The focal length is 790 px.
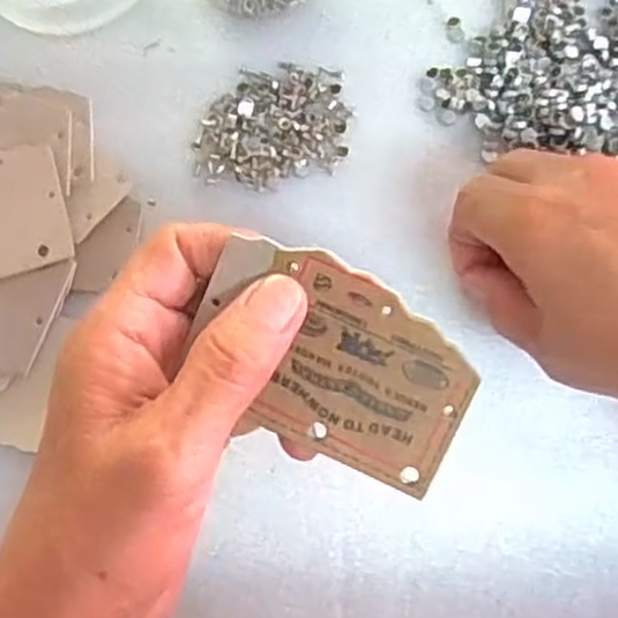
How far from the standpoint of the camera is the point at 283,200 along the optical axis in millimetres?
345

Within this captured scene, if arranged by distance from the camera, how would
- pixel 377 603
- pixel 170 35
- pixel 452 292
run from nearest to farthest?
pixel 377 603 → pixel 452 292 → pixel 170 35

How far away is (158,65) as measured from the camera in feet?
1.226

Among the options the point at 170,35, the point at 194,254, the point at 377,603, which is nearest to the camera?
the point at 194,254

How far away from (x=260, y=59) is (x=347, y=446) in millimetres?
209

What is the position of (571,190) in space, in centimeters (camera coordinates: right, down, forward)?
(8.2, -3.8, 25.4)

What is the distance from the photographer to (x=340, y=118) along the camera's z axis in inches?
14.03

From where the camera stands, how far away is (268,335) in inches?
8.75

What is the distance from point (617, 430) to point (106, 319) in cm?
20.0

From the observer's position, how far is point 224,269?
23.7 centimetres

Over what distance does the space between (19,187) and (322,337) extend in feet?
0.529

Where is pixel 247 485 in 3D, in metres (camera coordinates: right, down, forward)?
(-0.024, 0.068, 0.308)

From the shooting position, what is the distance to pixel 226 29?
38.0 cm

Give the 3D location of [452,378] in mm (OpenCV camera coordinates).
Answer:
(42, 20, 237)

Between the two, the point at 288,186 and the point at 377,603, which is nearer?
the point at 377,603

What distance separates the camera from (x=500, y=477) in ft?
1.007

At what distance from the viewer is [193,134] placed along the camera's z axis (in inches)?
14.00

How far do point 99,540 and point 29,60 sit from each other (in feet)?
0.849

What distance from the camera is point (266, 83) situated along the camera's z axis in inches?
14.18

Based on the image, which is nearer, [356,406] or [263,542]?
[356,406]

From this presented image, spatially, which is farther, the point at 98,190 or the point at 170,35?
the point at 170,35

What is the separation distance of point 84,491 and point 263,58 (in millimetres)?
240
